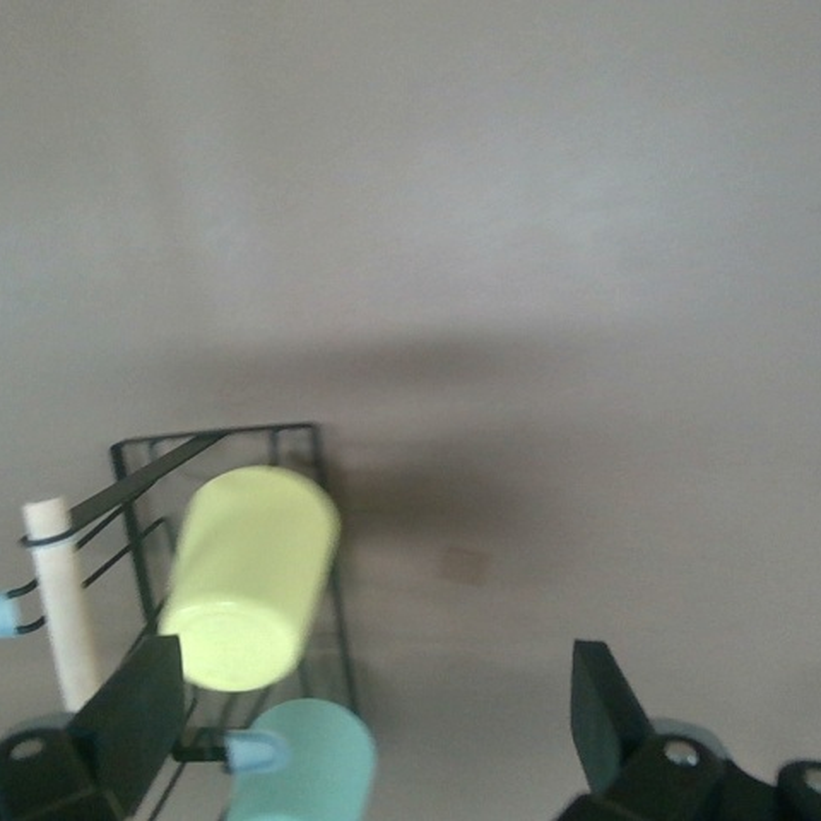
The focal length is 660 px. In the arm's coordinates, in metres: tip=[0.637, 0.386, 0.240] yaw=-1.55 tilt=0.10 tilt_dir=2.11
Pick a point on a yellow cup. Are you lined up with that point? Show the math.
Yellow cup: pixel (260, 529)
Going straight down, the gripper lands at: (440, 444)
Gap right in the image ≈ -0.073 m
Gap up in the image ≈ -0.013 m
Image right, in the arm's axes = (cos(yaw), sin(yaw)) = (cos(-1.55), sin(-1.55)) = (0.021, -1.000)
Image up, in the arm's axes = (-sin(yaw), cos(yaw)) = (1.000, 0.021)
Move = gap right × image right + gap up × image up = -0.073 × (0.021, -1.000) + (-0.013) × (1.000, 0.021) = (-0.015, 0.073) m
New position = tip + move = (0.637, 0.386) + (-0.015, 0.073) = (0.622, 0.459) m
Length of the move = √((-0.015)² + 0.073²) = 0.075 m
Lined up (within 0.02 m)? 0.075 ≥ 0.02, so no
